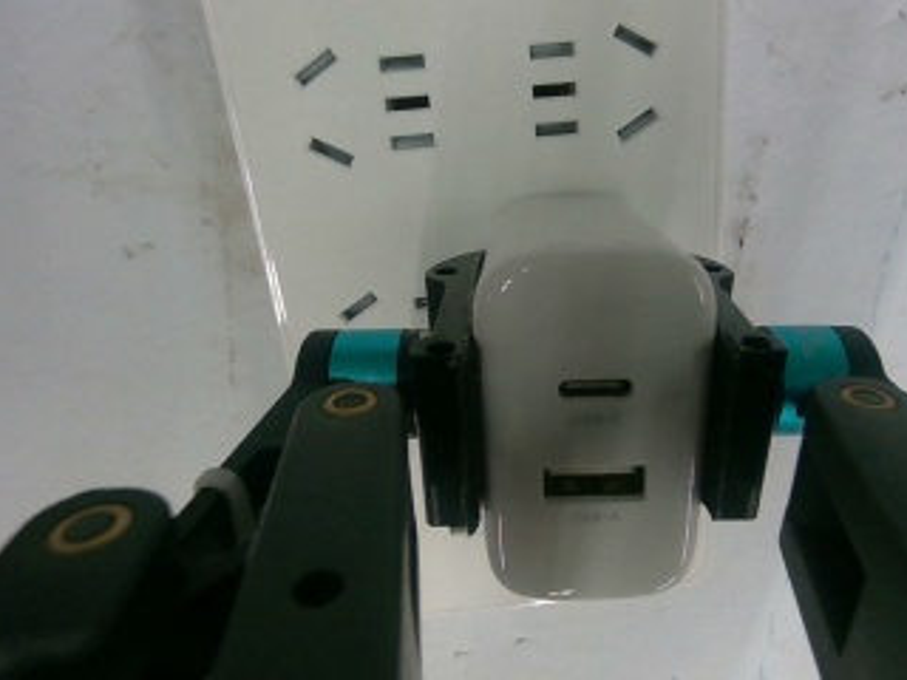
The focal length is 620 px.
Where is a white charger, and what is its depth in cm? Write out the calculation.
Position in the image: (593, 301)
Endpoints: (483, 396), (704, 396)
Apparent size = 704 - 483 = 221 px
Actual size ≈ 3.0 cm
Depth = focal length · actual size / apparent size = 620 · 3.0 / 221 = 8.4 cm
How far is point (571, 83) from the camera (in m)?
0.106
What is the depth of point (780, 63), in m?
0.135
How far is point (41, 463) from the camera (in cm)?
15.6
